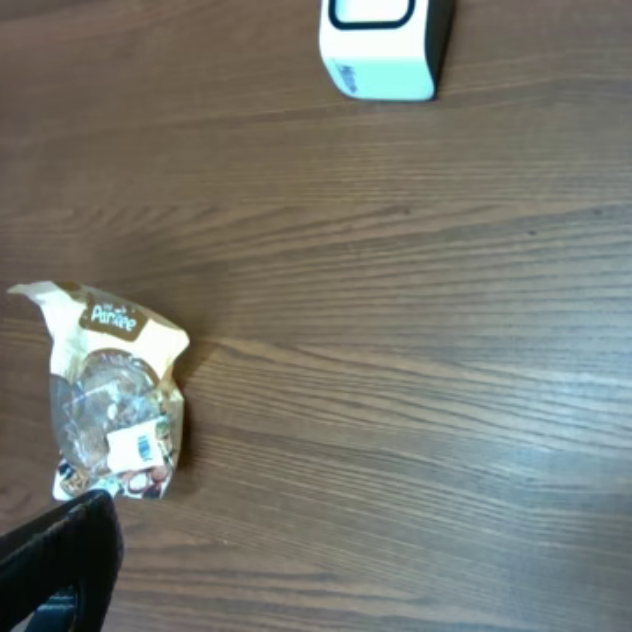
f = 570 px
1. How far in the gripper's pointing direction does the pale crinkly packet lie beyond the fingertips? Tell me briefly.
The pale crinkly packet: 32.7 cm.
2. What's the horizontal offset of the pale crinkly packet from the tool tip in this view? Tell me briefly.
Should be 21.9 cm left.
